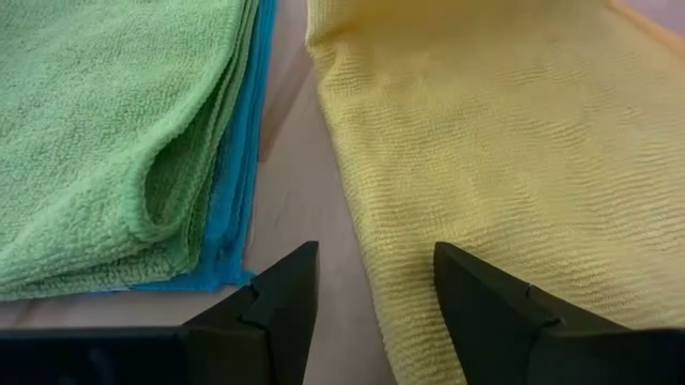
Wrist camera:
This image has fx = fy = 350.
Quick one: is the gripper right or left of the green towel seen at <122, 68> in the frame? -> right
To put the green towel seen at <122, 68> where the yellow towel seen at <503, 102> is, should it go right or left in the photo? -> right
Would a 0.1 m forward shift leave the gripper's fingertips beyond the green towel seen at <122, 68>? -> Yep
